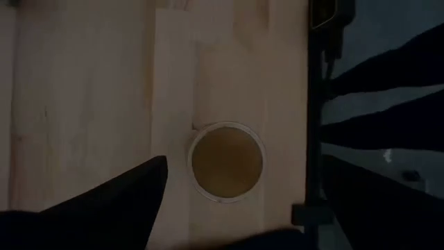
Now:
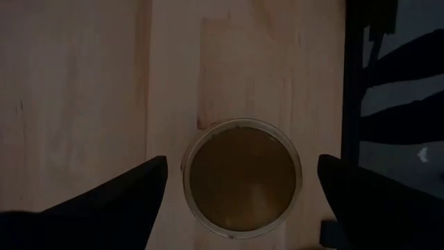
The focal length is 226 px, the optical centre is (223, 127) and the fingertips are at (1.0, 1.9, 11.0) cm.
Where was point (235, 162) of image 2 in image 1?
[223, 151]
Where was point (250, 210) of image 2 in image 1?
[231, 184]
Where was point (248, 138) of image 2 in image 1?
[232, 135]
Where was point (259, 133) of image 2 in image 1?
[238, 131]
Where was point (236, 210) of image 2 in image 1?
[222, 183]
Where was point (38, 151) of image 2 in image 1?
[58, 150]
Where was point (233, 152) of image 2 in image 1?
[221, 144]
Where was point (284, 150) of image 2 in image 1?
[254, 143]
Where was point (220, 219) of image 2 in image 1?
[211, 189]
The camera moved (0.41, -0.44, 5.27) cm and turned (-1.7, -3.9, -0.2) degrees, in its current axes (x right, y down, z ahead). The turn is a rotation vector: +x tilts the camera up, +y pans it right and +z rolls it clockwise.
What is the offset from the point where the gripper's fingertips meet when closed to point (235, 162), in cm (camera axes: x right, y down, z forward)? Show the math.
Same point in image 1: (223, 151)
Lens distortion: small, but the point shifts too little to triangulate reliably
Estimated depth ≈ 10.6 cm
Right of the camera = (x - centre x) * depth / focal length = (235 - 223) * 10.6 / 226 = 0.6 cm
Down from the camera = (y - centre y) * depth / focal length = (162 - 127) * 10.6 / 226 = 1.6 cm
From the fingertips = (right, down, depth) - fingertips = (0.6, 1.6, 10.6) - (1.0, 1.9, 11.0) = (-0.4, -0.3, -0.4) cm
Between the fingers? yes
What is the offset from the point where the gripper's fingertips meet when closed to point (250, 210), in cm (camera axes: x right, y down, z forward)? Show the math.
Same point in image 1: (231, 184)
Lens distortion: small
Corrected for the turn = (231, 184) rotated by (1.7, 3.9, 0.2) degrees = (246, 177)
Disparity in y = 177 - 210 = -33 px
Pixels from centre = 177 - 127 = 50 px
Depth = (focal length * move down - pixels from centre * move ahead) / disparity = (226 * (-0.44) - 50 * 5.27) / (-33) = (-99.44 - 263.5) / (-33) = -362.94 / (-33) = 11.0 cm
Right of the camera = (x - centre x) * depth / focal length = (250 - 223) * 11.0 / 226 = 1.3 cm
Down from the camera = (y - centre y) * depth / focal length = (210 - 127) * 11.0 / 226 = 4.0 cm
From the fingertips = (right, down, depth) - fingertips = (1.3, 4.0, 11.0) - (1.0, 1.9, 11.0) = (0.3, 2.1, 0.0) cm
Between the fingers? no
